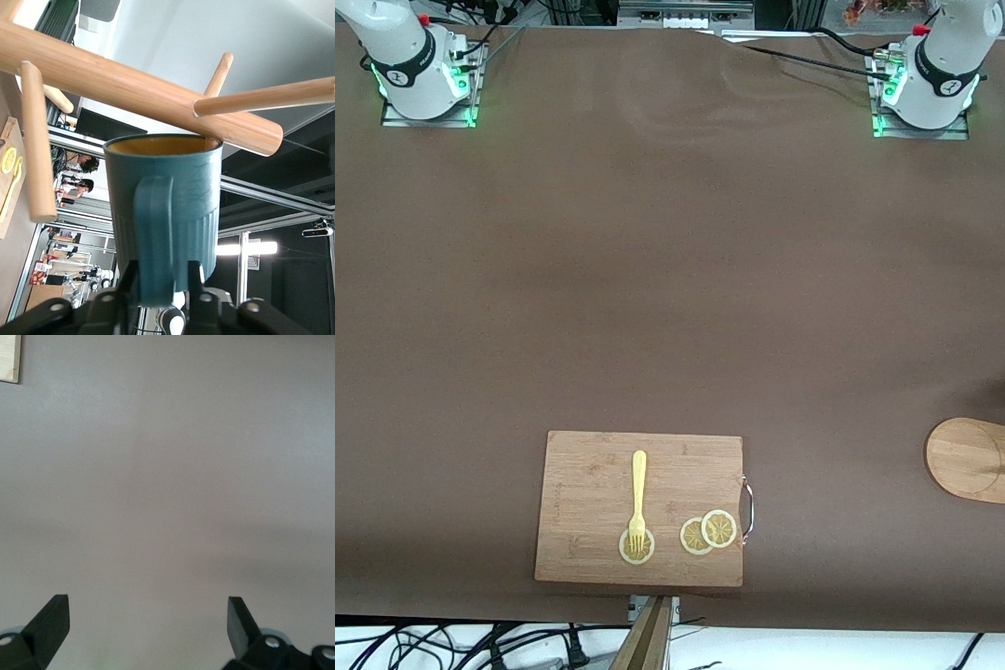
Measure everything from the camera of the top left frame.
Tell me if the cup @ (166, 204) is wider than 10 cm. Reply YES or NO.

NO

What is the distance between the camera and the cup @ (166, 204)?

0.125 m

